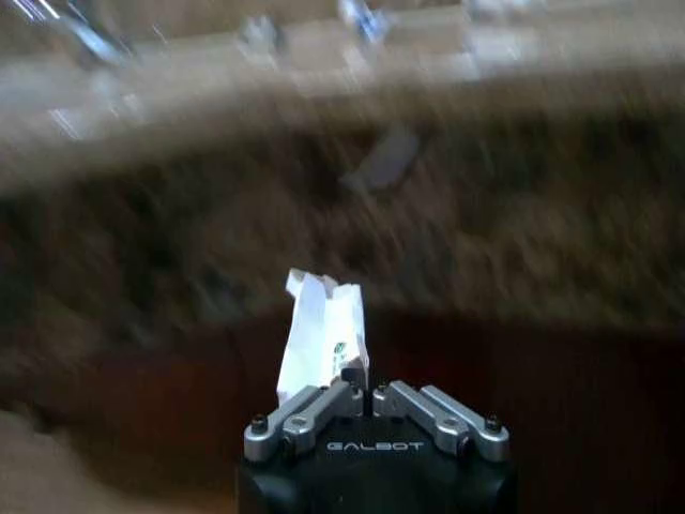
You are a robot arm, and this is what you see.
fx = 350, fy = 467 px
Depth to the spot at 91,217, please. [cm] 34.9 cm
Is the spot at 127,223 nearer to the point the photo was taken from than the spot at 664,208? nope
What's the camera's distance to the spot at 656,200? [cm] 29.2 cm
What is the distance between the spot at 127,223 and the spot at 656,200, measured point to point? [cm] 49.4 cm
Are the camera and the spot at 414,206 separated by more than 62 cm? nope
